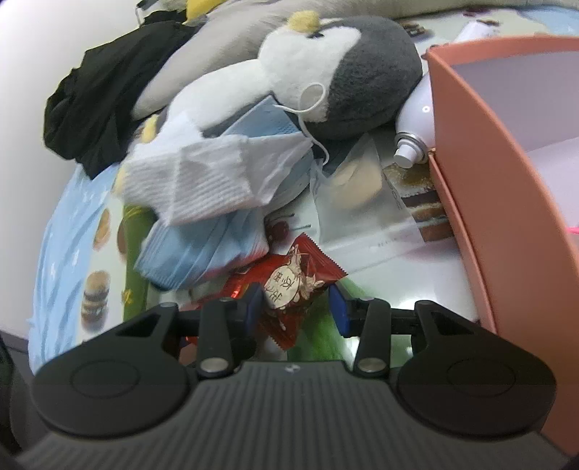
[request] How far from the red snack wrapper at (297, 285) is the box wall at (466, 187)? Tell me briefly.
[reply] Straight line: 11.1 cm.
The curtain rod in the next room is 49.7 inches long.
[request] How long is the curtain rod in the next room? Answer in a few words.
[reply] 49.7 inches
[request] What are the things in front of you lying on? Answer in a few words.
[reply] A light, patterned surface
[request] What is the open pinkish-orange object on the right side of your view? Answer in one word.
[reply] Box
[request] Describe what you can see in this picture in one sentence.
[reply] A black gripper is at a shiny red wrapper, with crumpled white and blue cloth or tissue, a clear plastic bag, a grey and white plush toy and an open box around it.
